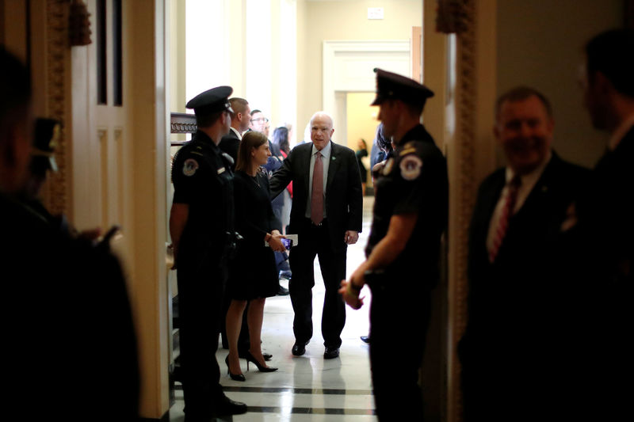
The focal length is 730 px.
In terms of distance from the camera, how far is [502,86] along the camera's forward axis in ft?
8.84

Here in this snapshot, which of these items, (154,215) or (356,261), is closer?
(154,215)

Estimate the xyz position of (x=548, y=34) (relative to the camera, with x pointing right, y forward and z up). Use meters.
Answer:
(0.85, 2.66, 0.65)

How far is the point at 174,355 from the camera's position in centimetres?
479

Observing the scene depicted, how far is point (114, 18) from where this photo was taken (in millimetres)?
3455

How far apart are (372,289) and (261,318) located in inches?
75.4

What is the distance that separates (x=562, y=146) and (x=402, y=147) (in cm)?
60

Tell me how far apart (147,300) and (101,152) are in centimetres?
81

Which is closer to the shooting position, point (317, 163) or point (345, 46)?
point (317, 163)

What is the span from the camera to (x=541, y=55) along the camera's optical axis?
266 centimetres

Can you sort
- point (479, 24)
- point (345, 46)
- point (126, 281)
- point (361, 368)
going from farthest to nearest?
1. point (345, 46)
2. point (361, 368)
3. point (479, 24)
4. point (126, 281)

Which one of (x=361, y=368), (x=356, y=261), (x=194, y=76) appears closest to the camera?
(x=361, y=368)

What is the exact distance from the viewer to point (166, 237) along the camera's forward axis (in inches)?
150

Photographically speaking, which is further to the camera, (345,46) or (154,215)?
(345,46)

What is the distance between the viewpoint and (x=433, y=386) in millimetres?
3484

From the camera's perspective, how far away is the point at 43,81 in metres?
2.97

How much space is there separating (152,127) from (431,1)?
1.49 metres

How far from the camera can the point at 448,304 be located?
9.59 ft

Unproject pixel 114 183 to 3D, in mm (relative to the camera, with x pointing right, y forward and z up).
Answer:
(-957, 3430, 131)

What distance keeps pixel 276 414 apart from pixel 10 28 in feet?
7.64

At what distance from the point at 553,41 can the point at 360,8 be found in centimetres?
1120

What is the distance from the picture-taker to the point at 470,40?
2.71 meters

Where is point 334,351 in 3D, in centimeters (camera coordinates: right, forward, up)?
(12, 509, -98)
